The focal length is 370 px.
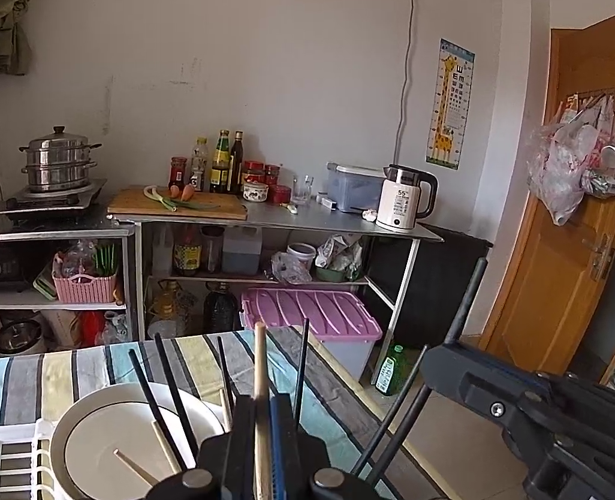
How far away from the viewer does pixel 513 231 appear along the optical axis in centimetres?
181.3

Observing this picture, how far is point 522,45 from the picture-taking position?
1496 millimetres

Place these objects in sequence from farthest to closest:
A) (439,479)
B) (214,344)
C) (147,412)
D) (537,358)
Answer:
(537,358) > (214,344) > (439,479) > (147,412)

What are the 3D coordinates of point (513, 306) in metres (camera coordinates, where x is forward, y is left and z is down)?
(1.761, -1.127, 0.254)

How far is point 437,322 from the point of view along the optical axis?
187.5 centimetres

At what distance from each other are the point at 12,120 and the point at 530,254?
247.6 cm

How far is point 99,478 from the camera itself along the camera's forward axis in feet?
0.694

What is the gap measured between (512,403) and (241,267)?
55.84 inches

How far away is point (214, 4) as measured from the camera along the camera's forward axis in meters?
1.231

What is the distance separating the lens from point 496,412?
0.346 feet

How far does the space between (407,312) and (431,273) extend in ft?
0.763

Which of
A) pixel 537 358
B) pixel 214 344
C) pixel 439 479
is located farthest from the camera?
pixel 537 358

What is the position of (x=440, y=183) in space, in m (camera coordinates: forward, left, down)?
(1.836, -0.701, -0.365)

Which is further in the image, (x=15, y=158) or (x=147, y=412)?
(x=15, y=158)

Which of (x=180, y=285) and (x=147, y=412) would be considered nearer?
(x=147, y=412)

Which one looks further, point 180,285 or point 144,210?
point 180,285

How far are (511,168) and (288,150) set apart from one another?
1154mm

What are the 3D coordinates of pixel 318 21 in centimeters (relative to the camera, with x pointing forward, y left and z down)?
(138.1, -8.0, -99.5)

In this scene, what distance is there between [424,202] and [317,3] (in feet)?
3.174

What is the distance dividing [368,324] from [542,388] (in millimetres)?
1353

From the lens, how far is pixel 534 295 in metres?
1.562

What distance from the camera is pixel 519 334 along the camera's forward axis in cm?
162.4

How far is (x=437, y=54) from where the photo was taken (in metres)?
1.580
